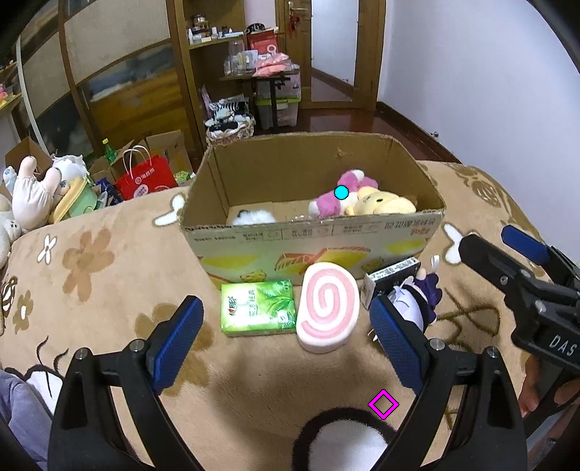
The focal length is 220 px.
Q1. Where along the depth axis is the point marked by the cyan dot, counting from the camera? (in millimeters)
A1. Roughly 266mm.

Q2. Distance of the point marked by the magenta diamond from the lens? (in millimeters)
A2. Roughly 160mm.

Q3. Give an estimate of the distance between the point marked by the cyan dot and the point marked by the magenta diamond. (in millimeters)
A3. Roughly 246mm.

